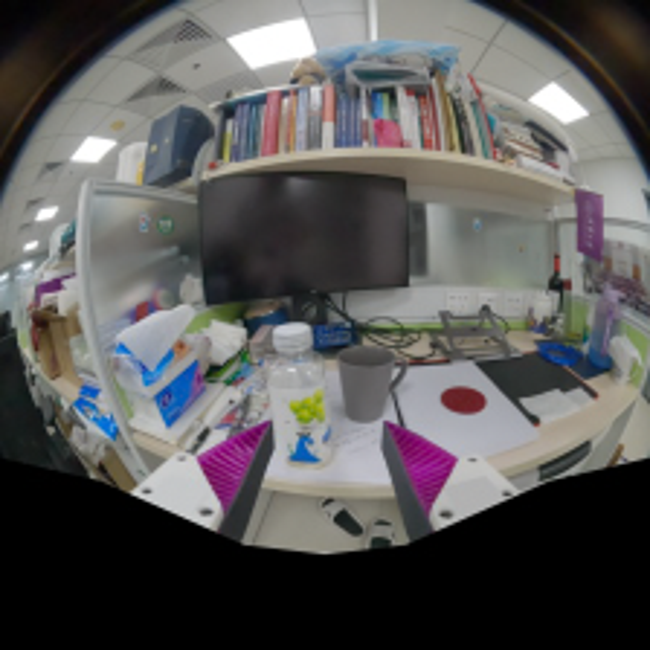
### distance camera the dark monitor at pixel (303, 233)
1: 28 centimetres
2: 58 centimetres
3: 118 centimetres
2

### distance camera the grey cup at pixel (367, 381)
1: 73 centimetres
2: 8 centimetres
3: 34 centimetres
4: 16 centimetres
3

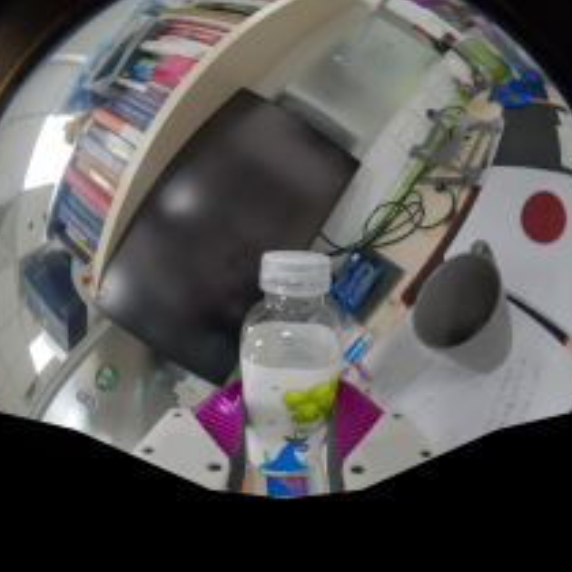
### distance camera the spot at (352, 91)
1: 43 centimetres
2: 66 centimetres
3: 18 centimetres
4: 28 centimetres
1

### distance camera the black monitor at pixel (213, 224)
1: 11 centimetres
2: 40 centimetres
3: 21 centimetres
2

